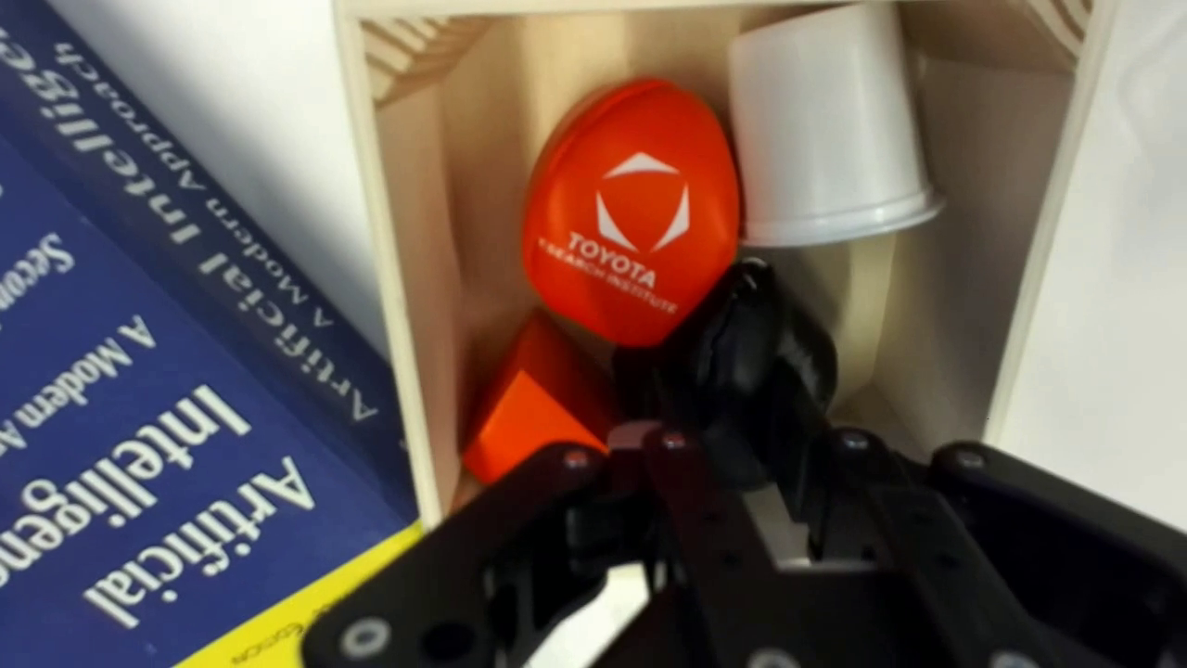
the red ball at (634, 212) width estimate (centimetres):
5
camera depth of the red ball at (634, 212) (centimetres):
16
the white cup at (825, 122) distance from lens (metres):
0.15
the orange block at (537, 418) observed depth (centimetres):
16
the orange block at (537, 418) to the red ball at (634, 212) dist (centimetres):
5
